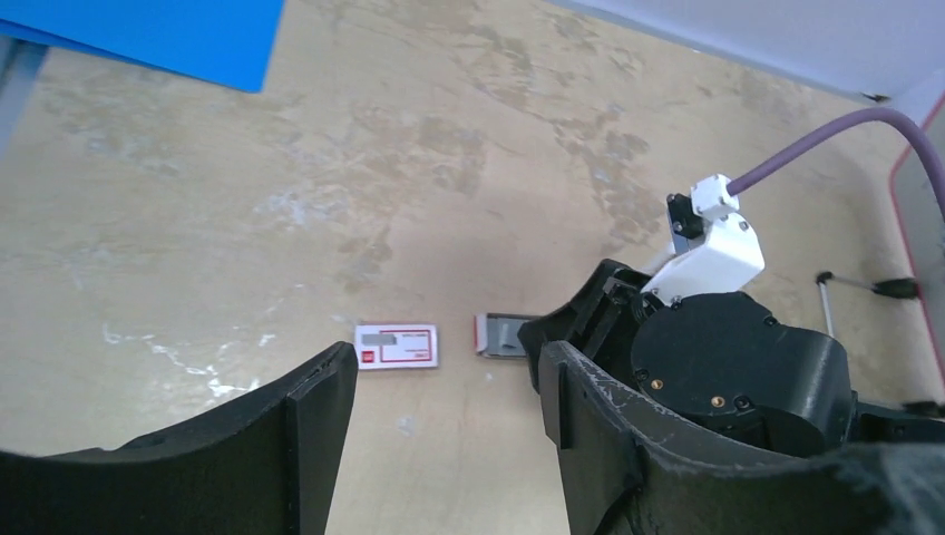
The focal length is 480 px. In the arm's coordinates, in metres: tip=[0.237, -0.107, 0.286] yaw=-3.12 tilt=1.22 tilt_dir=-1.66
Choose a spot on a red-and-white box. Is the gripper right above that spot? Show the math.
Red-and-white box: at (391, 344)
Spot straight below the gripper: (373, 419)
Error right in the picture ≈ 0.008 m
Error up in the picture ≈ 0.058 m
Picture right, in the arm's axes = (cos(yaw), sin(yaw)) = (cos(-3.12), sin(-3.12)) = (-1.000, -0.022)
Picture up, in the arm's axes = (-sin(yaw), cos(yaw)) = (0.022, -1.000)
Move = error right × picture right + error up × picture up = 0.008 × (-1.000, -0.022) + 0.058 × (0.022, -1.000) = (-0.007, -0.058) m
New position = tip + move = (0.237, -0.107) + (-0.007, -0.058) = (0.230, -0.165) m
Distance to move = √((-0.007)² + (-0.058)²) = 0.058 m
Lined up (within 0.02 m)? 0.058 ≥ 0.02, so no
